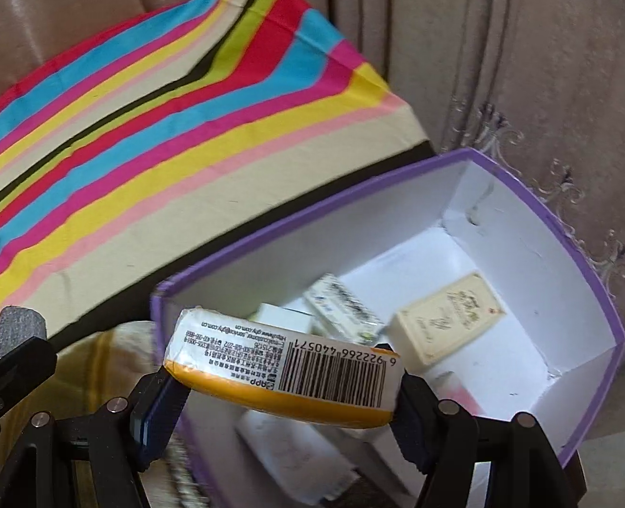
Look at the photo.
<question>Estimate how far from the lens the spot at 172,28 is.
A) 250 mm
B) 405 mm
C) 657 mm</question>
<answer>B</answer>
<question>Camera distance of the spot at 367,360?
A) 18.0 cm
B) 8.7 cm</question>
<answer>B</answer>
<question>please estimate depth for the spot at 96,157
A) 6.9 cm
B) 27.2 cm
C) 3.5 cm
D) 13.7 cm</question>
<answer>B</answer>
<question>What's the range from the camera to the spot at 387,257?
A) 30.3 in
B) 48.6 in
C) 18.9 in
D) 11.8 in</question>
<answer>D</answer>
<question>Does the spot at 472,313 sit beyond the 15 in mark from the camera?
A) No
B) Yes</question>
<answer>A</answer>
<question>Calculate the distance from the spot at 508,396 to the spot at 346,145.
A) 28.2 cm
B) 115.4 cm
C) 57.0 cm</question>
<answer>A</answer>
